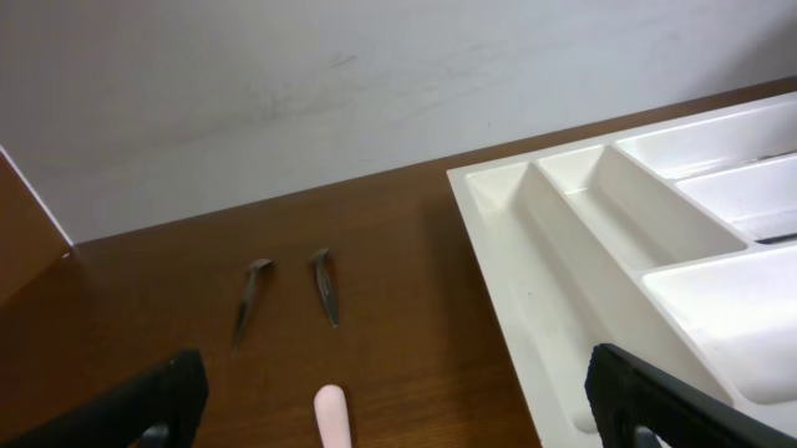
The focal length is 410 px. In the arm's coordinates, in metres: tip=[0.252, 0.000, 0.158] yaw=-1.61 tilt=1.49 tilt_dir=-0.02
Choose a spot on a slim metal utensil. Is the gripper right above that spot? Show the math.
Slim metal utensil: pixel (244, 309)
Where the gripper would land: below the picture
Offset right in the picture ≈ -0.199 m
Offset up in the picture ≈ 0.240 m
Picture right, in the arm's axes = (cos(yaw), sin(yaw)) = (cos(-1.61), sin(-1.61)) = (-0.039, -0.999)
Picture up, in the arm's axes = (-sin(yaw), cos(yaw)) = (0.999, -0.039)
Move = offset right × picture right + offset up × picture up = -0.199 × (-0.039, -0.999) + 0.240 × (0.999, -0.039) = (0.248, 0.189) m
Target = tip + move = (0.252, 0.000) + (0.248, 0.189) = (0.500, 0.189) m
Distance to move = √(0.248² + 0.189²) = 0.312 m
Lined up (within 0.02 m)? 0.312 ≥ 0.02, so no
